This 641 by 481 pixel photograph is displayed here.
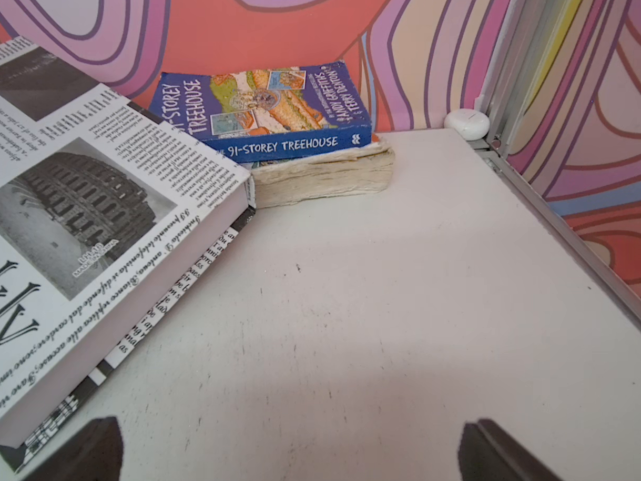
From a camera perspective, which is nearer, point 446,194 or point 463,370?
point 463,370

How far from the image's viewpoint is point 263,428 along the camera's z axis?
179 millimetres

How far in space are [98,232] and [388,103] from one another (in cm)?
35.5

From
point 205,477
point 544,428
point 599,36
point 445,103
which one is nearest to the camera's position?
point 205,477

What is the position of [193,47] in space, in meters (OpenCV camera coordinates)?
(-0.135, -0.190, 0.364)

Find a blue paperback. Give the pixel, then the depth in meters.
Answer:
(274,116), 0.319 meters

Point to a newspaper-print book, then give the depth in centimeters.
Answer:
(28, 230), 18.5 centimeters

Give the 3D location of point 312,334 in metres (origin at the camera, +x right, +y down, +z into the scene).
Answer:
(-0.006, 0.054, 0.218)

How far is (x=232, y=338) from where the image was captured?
0.213 meters

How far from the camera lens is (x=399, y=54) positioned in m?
0.403

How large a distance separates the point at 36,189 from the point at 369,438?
0.230 metres

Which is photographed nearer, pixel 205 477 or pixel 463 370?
pixel 205 477

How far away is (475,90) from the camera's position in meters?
0.441

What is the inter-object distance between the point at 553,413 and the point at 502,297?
72 millimetres

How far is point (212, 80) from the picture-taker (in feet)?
1.221

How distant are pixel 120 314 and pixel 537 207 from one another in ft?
1.252

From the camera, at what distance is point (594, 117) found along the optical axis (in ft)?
1.143

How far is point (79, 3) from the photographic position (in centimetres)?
32.4

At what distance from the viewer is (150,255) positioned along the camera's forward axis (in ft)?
0.600
